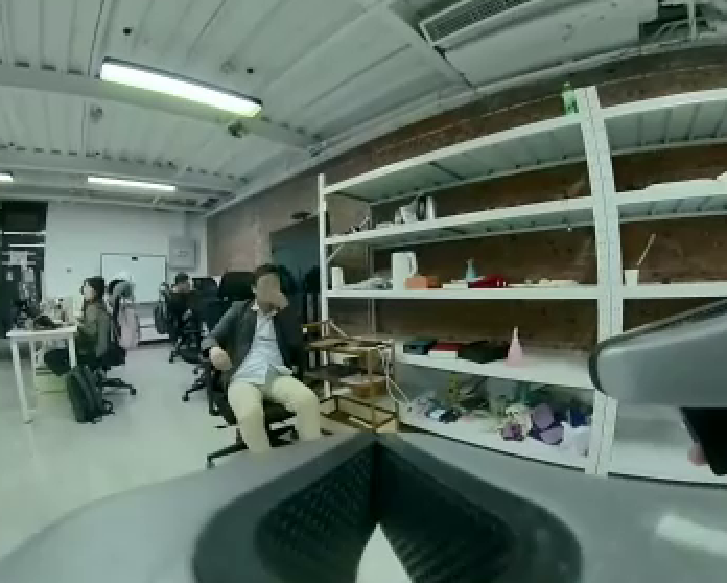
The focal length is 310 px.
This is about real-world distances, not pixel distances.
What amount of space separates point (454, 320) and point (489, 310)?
0.310m

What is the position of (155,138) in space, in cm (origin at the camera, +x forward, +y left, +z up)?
(313.2, 247.2, 177.8)

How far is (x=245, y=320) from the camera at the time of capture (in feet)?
5.885

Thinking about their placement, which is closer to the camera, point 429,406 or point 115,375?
point 429,406

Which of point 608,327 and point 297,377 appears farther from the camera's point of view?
point 297,377

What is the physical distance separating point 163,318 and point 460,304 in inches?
157.26

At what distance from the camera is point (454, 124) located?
2320 millimetres

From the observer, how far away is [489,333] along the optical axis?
2241 millimetres

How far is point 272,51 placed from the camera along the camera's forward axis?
197.1cm

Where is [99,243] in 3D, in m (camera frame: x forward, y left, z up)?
(4.147, 4.175, 0.718)

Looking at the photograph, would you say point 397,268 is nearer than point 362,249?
Yes

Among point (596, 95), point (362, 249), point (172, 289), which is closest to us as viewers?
point (596, 95)

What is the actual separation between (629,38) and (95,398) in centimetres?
464.6

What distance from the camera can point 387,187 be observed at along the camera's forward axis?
7.896ft

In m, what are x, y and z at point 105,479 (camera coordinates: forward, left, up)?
(1.368, 1.461, -1.078)

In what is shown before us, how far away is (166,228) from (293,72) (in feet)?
13.753

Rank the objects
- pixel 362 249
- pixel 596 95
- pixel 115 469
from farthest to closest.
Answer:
1. pixel 362 249
2. pixel 115 469
3. pixel 596 95

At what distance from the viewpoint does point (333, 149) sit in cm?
315.6

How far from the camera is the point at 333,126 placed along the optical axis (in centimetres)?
329.5

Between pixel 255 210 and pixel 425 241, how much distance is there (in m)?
3.040

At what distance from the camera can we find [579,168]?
1698 mm

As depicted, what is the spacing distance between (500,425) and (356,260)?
1.971m

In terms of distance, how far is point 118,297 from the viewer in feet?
8.676
